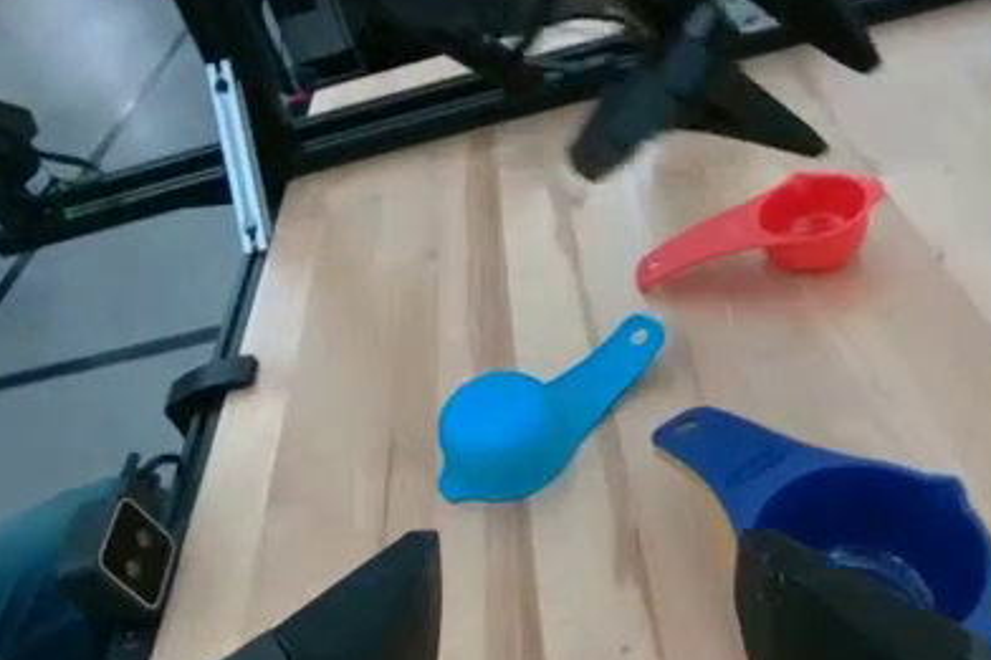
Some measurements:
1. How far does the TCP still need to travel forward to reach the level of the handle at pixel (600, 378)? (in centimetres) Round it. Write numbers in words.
Thirty centimetres
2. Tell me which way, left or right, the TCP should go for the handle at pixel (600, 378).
Right
